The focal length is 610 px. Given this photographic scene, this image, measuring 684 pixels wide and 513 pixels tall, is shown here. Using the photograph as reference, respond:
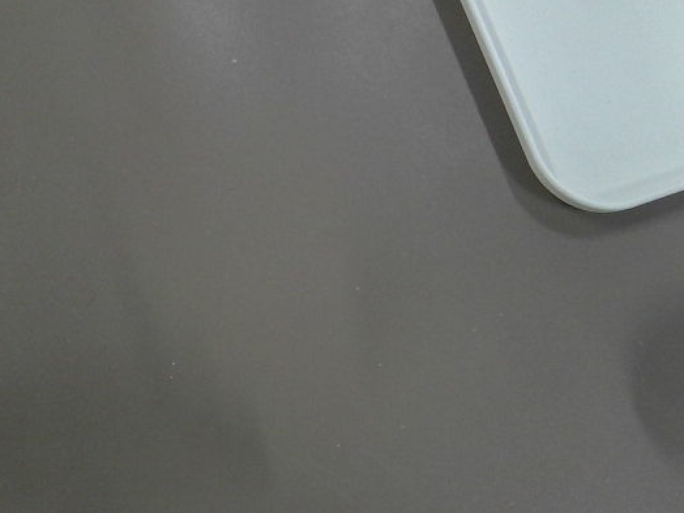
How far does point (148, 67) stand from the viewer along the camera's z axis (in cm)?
25.7

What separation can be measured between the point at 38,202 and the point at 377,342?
0.474 feet

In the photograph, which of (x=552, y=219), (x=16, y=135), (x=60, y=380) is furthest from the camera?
(x=552, y=219)

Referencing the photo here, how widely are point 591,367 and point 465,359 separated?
5.4cm

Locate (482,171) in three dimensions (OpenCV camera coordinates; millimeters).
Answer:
(61, -37, 267)

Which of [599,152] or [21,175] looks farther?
[599,152]

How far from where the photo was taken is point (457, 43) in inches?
11.04

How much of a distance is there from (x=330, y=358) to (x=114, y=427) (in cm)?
8.5

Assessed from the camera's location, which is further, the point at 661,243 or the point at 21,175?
the point at 661,243

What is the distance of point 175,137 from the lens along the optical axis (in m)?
0.251

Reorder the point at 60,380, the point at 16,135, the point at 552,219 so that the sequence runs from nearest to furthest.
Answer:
the point at 60,380, the point at 16,135, the point at 552,219

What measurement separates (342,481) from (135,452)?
78 millimetres

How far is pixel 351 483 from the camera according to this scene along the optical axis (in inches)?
8.95

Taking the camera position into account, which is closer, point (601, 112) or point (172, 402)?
point (172, 402)

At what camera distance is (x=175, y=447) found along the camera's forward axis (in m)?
0.222

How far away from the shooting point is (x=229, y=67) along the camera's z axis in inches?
10.31

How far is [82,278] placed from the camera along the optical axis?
0.232 metres

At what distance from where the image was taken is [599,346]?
0.836 ft

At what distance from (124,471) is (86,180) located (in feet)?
0.373

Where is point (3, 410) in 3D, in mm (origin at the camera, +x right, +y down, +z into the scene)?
(-124, 56, 217)

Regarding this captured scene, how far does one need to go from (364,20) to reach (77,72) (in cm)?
12.5

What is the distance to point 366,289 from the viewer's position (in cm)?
24.7

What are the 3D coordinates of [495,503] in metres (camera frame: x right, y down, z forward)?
(0.059, 0.096, 0.233)
